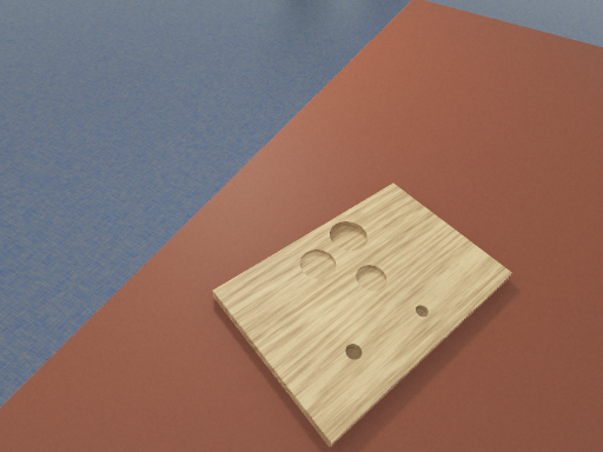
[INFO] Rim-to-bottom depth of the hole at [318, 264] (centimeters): 0.4
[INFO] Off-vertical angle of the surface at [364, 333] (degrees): 90
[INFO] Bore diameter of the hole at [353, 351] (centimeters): 1.2
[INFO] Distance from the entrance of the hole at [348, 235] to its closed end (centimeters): 0.6
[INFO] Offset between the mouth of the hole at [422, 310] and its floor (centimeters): 0.5
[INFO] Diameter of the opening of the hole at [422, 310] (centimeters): 1.0
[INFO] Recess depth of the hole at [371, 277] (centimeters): 0.4
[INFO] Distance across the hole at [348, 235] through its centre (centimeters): 3.4
